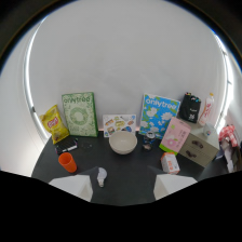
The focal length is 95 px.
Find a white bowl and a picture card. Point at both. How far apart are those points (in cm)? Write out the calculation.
White bowl: at (123, 143), depth: about 56.0 cm
Picture card: at (119, 124), depth: about 60.0 cm
Offset across the image: about 11.3 cm
Depth offset = 60.0 - 56.0 = 4.0 cm
Straight-line distance = sqrt(offset across the image^2 + depth offset^2) = sqrt(11.3^2 + 4.0^2) = 12.0 cm
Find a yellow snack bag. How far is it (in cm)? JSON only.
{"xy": [54, 123], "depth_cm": 50.1}
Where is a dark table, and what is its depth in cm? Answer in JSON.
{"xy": [135, 168], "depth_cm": 42.9}
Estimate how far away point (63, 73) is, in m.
0.404
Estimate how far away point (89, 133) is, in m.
0.598
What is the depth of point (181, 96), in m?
0.525
